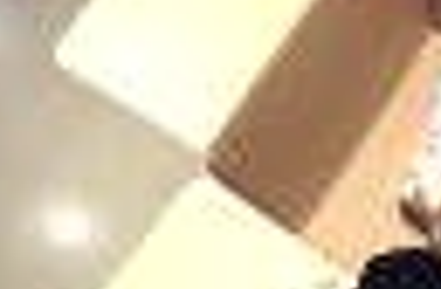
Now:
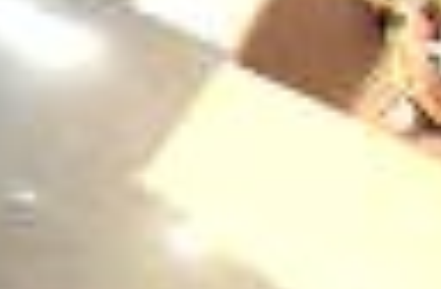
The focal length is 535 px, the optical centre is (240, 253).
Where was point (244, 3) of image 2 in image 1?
[227, 84]
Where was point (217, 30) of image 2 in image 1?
[180, 116]
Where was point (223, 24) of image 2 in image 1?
[192, 108]
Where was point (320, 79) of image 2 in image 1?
[294, 172]
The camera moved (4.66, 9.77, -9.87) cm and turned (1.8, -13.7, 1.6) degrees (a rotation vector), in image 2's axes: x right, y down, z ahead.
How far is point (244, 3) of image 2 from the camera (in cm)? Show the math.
Match in image 1: (227, 84)
Lens distortion: too large to triangulate
Estimated depth ≈ 34.4 cm
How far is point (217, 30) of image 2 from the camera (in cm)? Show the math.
Match in image 1: (180, 116)
Lens distortion: too large to triangulate
Estimated depth ≈ 34.9 cm
